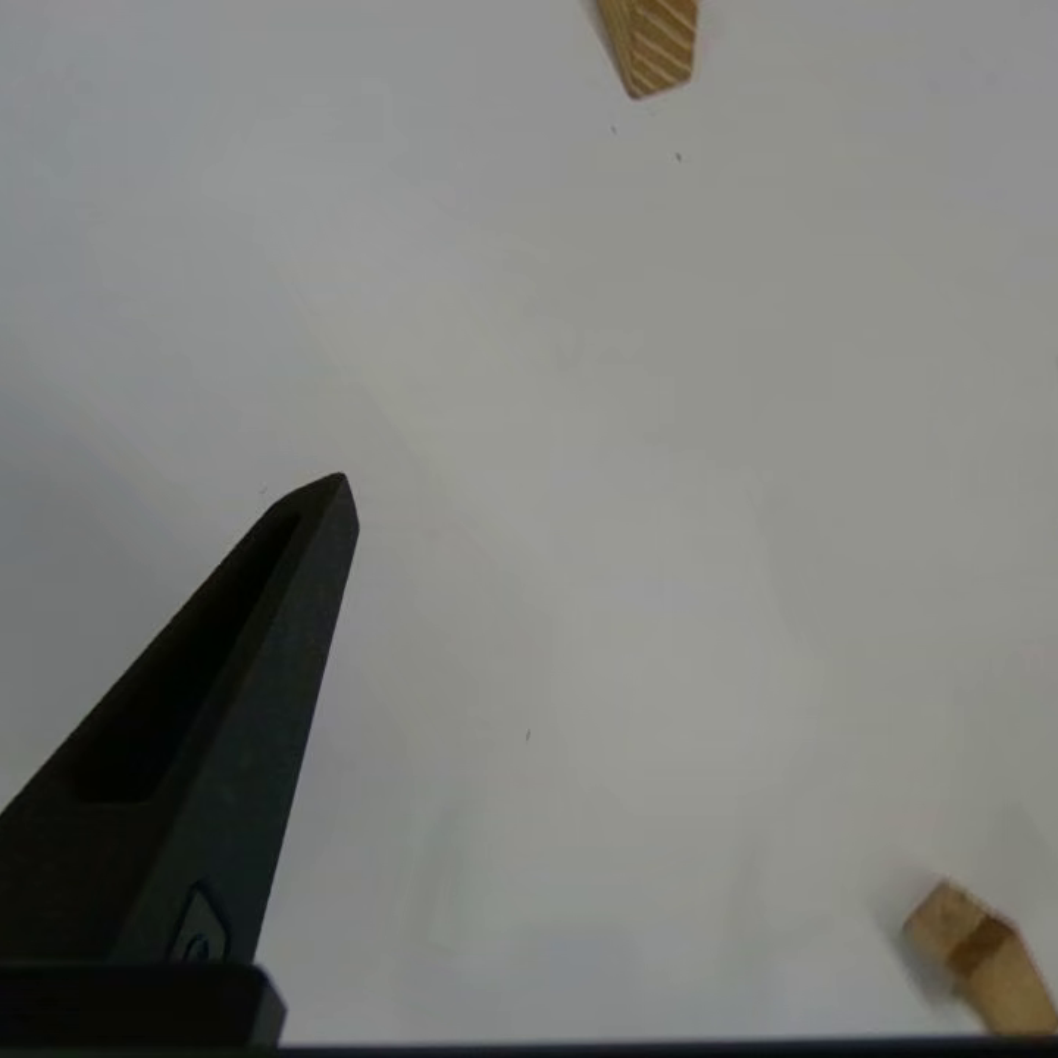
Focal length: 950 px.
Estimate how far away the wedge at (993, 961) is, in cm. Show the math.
True size ≈ 3.7 cm
Edges: (957, 996), (1020, 935)
Size in pixels = √((1020 − 957)² + (996 − 935)²) = 88 px
Distance = focal length × true size ÷ size in pixels = 950 × 3.7 ÷ 88 = 39.9 cm
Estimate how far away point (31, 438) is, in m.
0.263
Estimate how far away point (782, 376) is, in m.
0.361
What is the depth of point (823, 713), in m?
0.390
